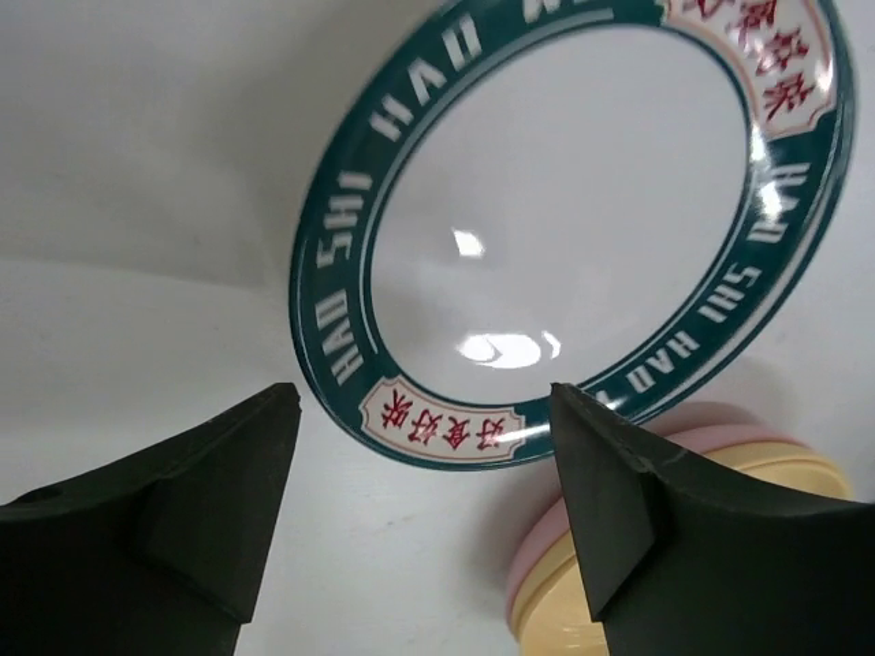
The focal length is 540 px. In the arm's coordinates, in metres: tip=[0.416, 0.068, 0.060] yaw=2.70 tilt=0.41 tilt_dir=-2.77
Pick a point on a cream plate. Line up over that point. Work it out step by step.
Cream plate: pixel (572, 190)
Spot straight below the gripper: (388, 314)
Offset right in the image: about 0.064 m
Offset up in the image: about 0.038 m
Image right, in the arm's axes = (cos(yaw), sin(yaw)) = (cos(2.70), sin(2.70)) = (-0.904, 0.427)
Image up, in the arm's axes = (-sin(yaw), cos(yaw)) = (-0.427, -0.904)
Move = offset right * image right + offset up * image up = 0.064 * (-0.904, 0.427) + 0.038 * (-0.427, -0.904) = (-0.074, -0.007) m
Target = tip + move = (0.416, 0.068) + (-0.074, -0.007) = (0.342, 0.061) m
Length of the move = sqrt((-0.074)^2 + (-0.007)^2) = 0.074 m
Already lined up (within 0.02 m)? 0.074 >= 0.02, so no
